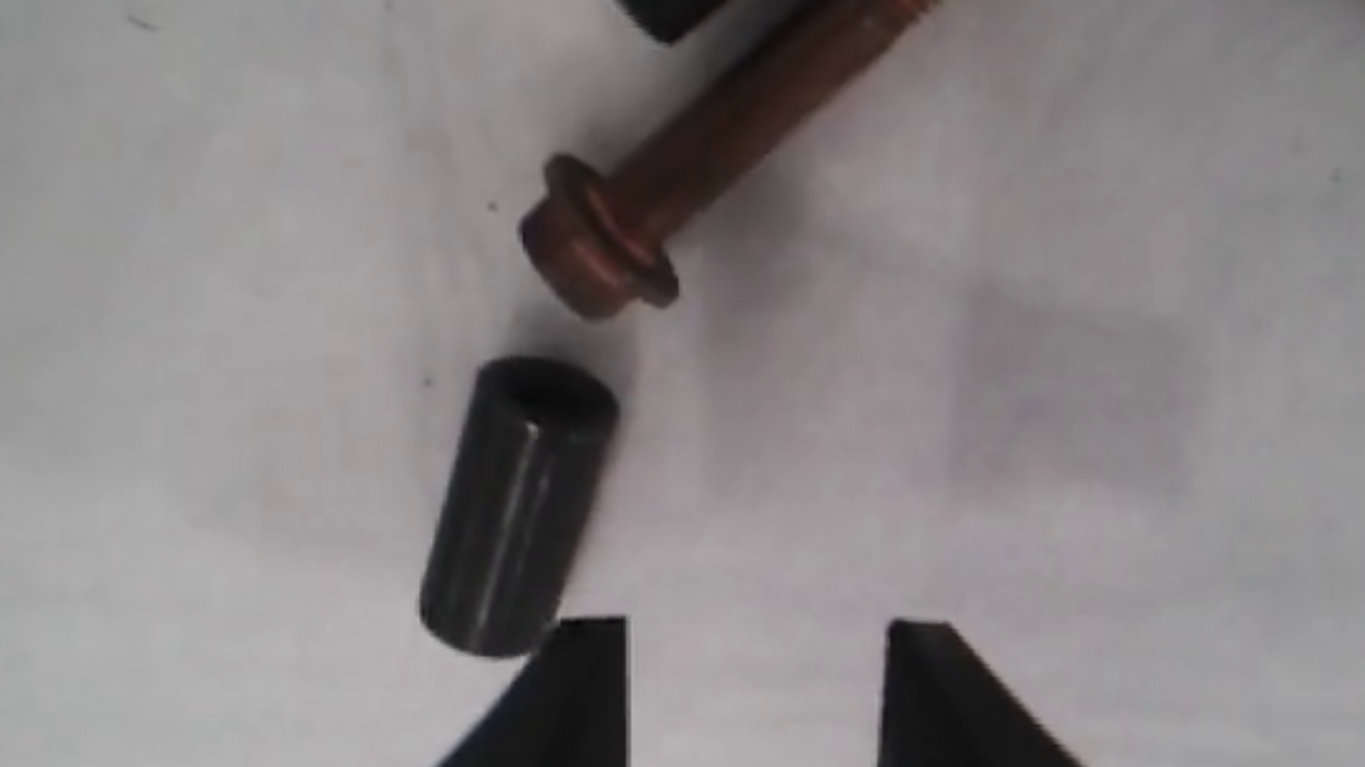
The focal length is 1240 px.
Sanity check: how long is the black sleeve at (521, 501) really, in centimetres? 3.9 centimetres.
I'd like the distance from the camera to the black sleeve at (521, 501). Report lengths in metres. 0.151 metres.
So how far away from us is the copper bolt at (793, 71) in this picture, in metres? 0.131 metres.
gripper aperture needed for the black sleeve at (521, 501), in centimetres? 1.8 centimetres.
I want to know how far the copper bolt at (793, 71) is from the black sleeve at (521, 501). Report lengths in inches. 2.4 inches.
